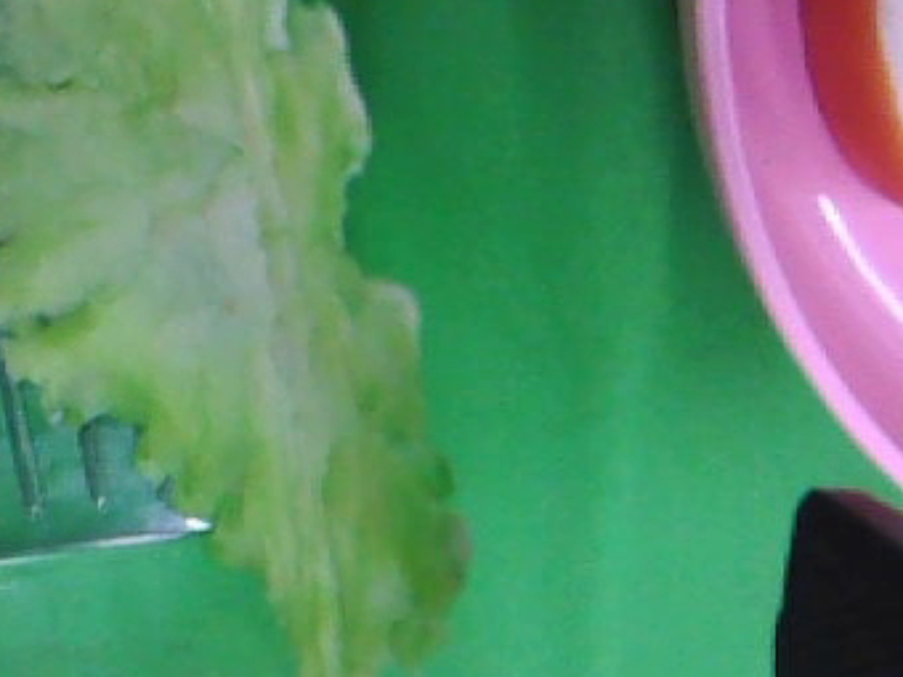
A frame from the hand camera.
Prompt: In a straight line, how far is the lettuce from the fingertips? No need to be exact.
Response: Right now, the lettuce is 72 mm from the gripper tips.

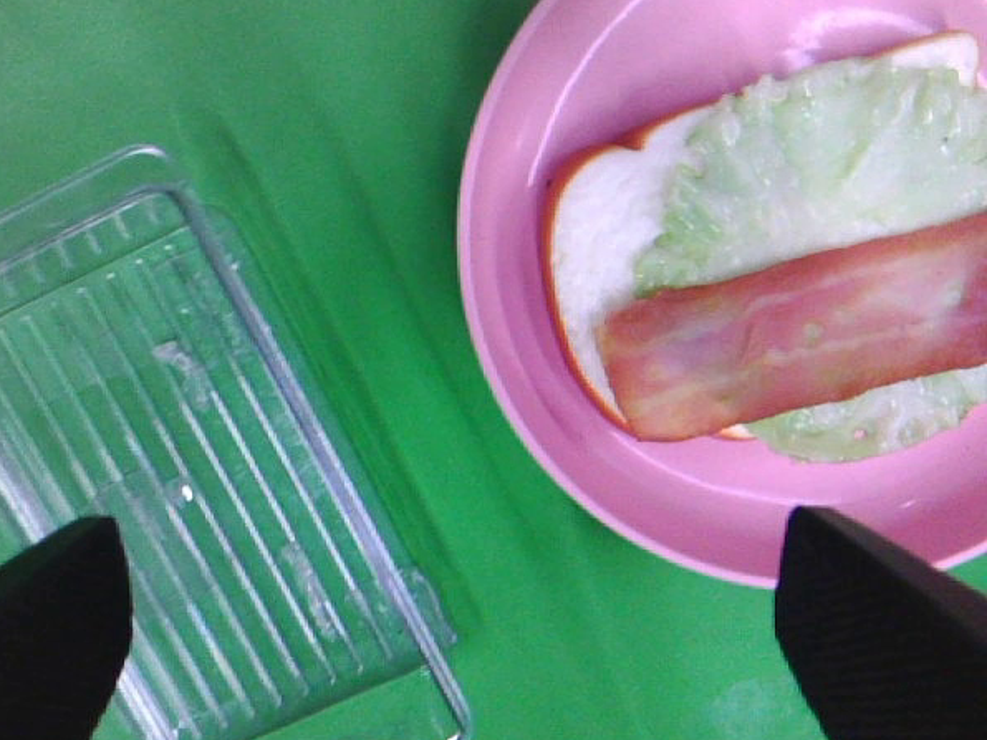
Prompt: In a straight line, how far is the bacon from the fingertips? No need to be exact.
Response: Right now, the bacon is 164 mm from the gripper tips.

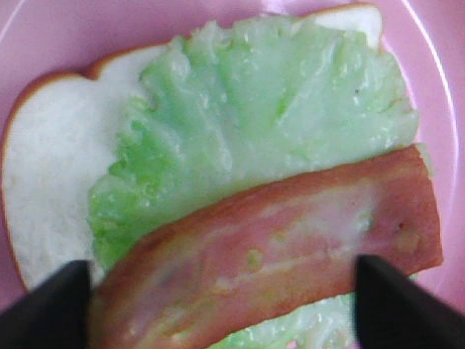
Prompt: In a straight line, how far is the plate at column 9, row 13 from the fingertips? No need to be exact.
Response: Right now, the plate is 103 mm from the gripper tips.

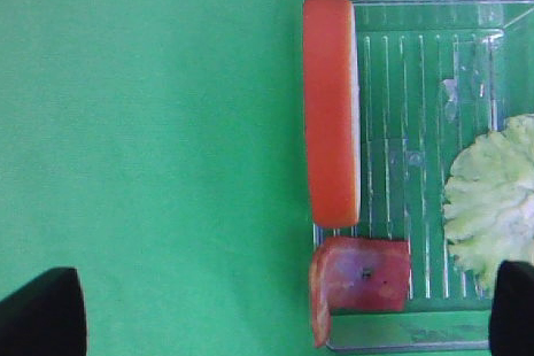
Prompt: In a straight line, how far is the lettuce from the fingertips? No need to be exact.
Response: Right now, the lettuce is 244 mm from the gripper tips.

